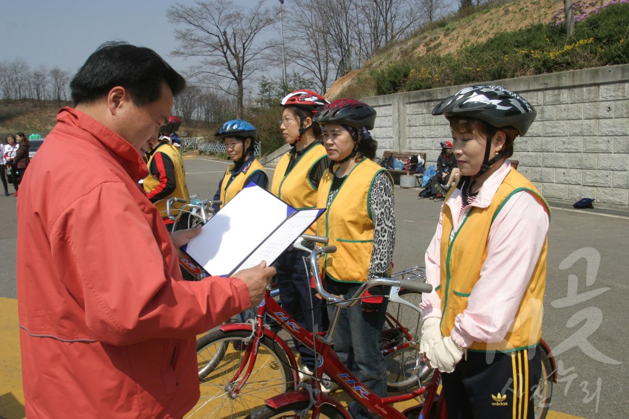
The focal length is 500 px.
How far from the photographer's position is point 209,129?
151 ft

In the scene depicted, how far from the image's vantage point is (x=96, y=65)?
160 cm

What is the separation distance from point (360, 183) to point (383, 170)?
0.19m

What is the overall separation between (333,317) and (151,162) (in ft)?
12.0

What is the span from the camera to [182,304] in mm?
1473

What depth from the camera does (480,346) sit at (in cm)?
204

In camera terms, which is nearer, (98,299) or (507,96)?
(98,299)

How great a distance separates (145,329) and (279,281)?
2.61 m

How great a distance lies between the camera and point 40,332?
1578 mm

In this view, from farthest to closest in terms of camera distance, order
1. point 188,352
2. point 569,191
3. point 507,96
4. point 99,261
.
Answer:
point 569,191 → point 507,96 → point 188,352 → point 99,261

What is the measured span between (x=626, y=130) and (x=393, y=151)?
713 cm

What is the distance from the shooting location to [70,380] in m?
1.56

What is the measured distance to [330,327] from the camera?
2549 millimetres

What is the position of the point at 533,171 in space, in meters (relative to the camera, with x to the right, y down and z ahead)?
(5.30, -0.92, 12.02)

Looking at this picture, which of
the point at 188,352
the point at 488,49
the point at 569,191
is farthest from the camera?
the point at 488,49

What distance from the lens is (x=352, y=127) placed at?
10.8 ft

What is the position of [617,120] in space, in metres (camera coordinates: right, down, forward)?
(6.26, -1.84, 10.28)

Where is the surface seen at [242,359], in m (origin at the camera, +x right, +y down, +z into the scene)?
(-0.46, 0.96, 3.19)

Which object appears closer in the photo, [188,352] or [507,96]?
[188,352]

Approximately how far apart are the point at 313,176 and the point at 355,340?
1429mm

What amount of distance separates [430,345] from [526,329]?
1.29 feet

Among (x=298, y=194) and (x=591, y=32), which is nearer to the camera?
(x=298, y=194)

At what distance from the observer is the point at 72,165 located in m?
1.47
